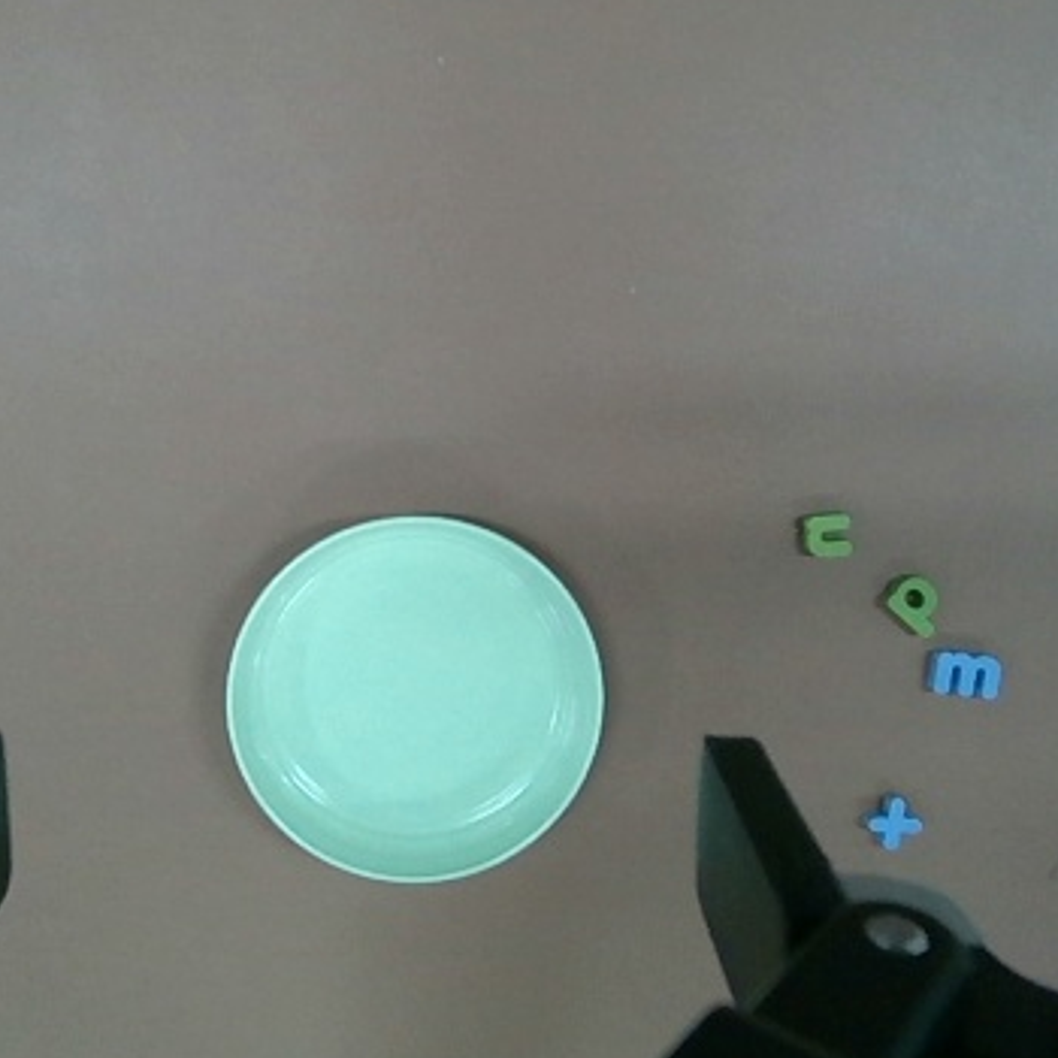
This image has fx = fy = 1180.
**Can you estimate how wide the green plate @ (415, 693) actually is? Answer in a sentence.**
In reality, the green plate @ (415, 693) is 202 mm wide.

